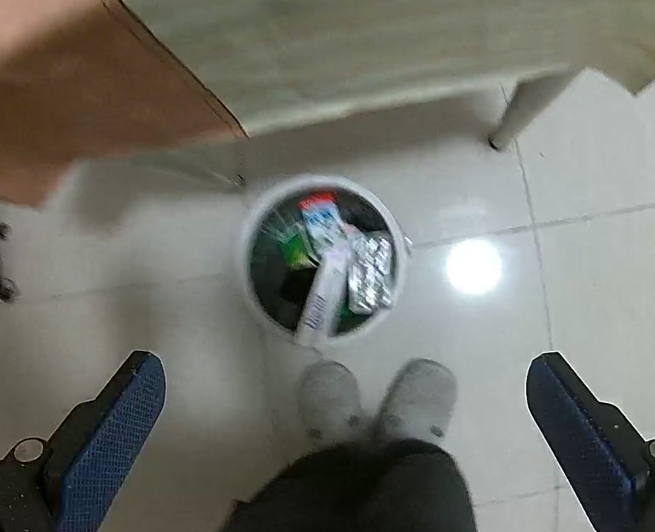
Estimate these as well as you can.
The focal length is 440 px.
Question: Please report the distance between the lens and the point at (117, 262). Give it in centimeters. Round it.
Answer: 97 centimetres

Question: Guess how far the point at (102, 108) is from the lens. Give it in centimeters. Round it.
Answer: 33 centimetres

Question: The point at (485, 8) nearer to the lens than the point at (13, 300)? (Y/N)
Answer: Y

